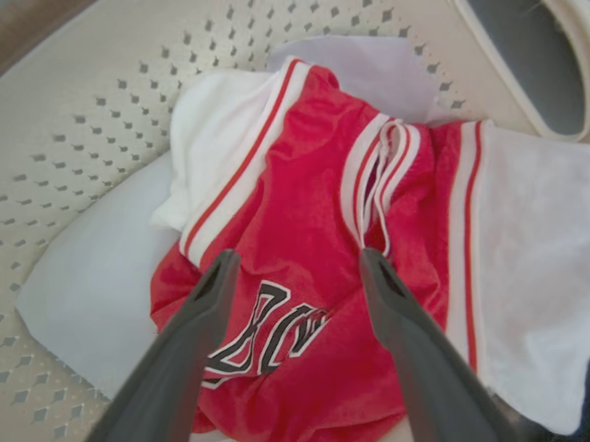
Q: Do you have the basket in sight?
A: yes
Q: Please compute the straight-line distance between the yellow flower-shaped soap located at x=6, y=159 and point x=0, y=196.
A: not in this picture
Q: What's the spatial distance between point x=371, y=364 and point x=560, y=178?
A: 5.0 inches
